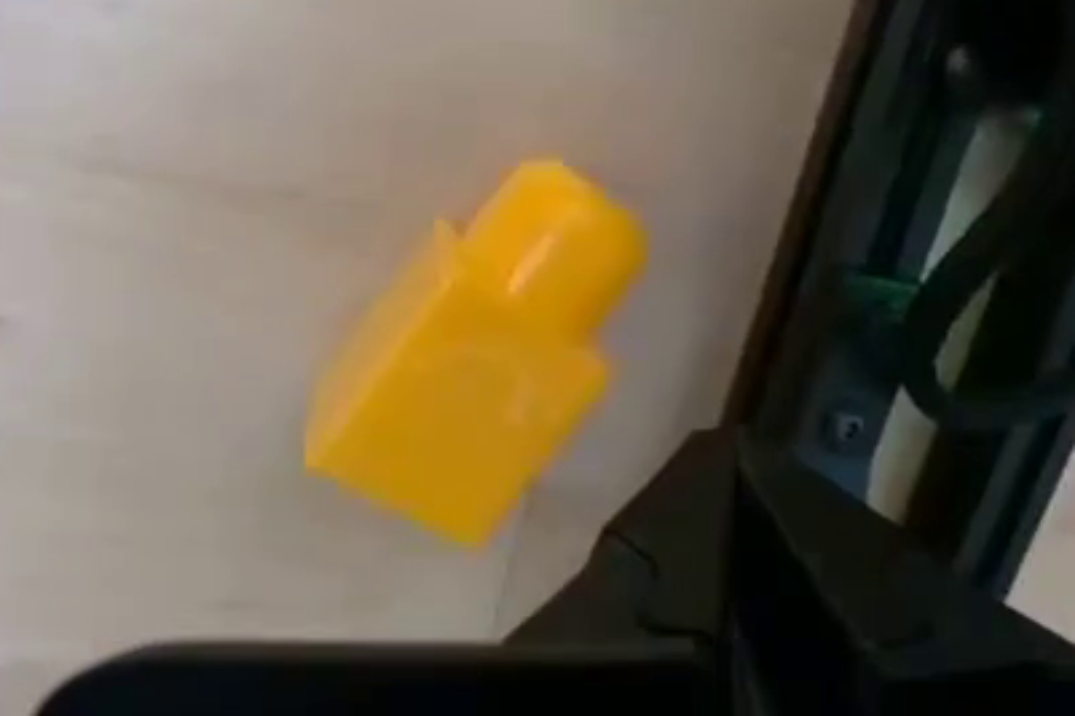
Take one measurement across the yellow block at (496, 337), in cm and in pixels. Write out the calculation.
Actual size ≈ 5.6 cm
Edge pixels: (376, 498), (601, 197)
Apparent size = √((601 - 376)² + (498 - 197)²) = 376 px
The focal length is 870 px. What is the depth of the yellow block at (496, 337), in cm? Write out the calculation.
Depth = focal length · actual size / apparent size = 870 · 5.6 / 376 = 13.0 cm
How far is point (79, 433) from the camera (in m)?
0.142
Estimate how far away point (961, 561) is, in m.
0.192
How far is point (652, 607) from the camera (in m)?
0.062
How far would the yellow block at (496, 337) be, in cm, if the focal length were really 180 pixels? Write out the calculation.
Depth = focal length · actual size / apparent size = 180 · 5.6 / 376 = 2.7 cm
